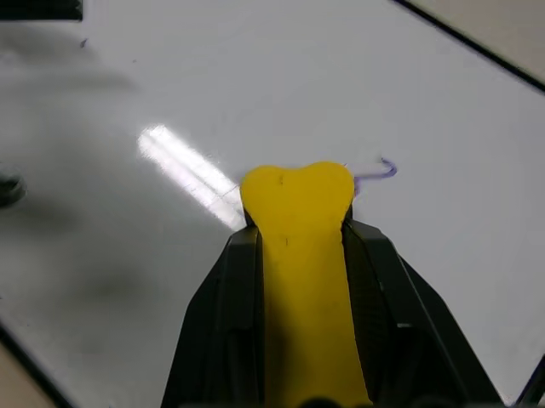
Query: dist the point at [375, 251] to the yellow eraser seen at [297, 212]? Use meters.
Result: 0.028 m
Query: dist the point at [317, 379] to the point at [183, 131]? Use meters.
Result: 0.097 m
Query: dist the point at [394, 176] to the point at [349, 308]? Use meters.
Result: 0.059 m
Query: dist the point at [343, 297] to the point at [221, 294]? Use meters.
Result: 0.037 m
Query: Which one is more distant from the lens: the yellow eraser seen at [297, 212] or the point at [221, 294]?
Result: the yellow eraser seen at [297, 212]
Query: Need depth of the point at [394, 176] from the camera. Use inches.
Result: 4.9 in
